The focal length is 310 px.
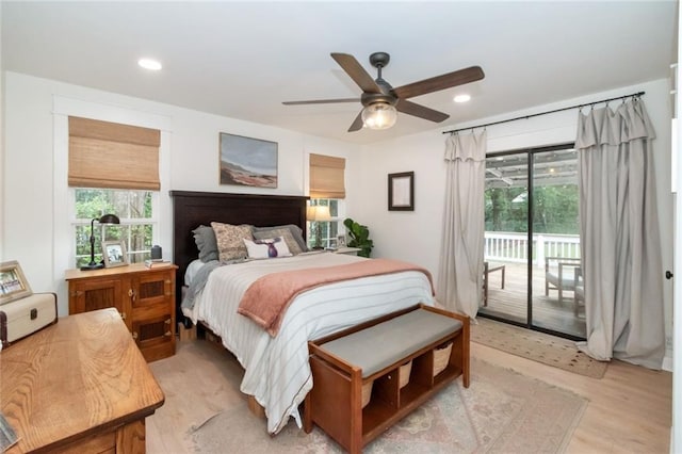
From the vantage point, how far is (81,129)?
290 cm

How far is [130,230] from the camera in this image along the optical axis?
129 inches

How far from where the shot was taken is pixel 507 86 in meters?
2.92

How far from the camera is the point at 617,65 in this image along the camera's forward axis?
251cm

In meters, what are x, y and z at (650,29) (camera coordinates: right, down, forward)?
(2.00, -1.28, 2.02)

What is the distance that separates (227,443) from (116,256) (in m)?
2.10

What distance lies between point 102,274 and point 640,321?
15.3ft

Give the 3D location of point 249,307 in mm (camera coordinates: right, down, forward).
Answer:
(-617, 545, 2121)

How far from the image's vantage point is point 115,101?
3.07 metres

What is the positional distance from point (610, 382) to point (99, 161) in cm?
487

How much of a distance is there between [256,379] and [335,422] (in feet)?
1.94

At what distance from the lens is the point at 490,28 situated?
201 centimetres

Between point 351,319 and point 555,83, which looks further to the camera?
point 555,83

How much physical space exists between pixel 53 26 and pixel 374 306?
2.83 meters

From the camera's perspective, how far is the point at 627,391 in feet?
7.82

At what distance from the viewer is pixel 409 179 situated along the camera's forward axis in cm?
466

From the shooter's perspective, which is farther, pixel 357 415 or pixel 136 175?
pixel 136 175

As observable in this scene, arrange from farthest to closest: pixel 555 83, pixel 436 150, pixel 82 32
1. pixel 436 150
2. pixel 555 83
3. pixel 82 32

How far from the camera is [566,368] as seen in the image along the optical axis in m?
2.74

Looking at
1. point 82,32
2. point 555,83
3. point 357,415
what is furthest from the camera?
point 555,83

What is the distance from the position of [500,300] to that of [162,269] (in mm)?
3896

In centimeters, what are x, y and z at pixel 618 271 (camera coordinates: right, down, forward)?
(259, 41, 292)

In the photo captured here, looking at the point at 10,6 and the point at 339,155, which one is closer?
the point at 10,6
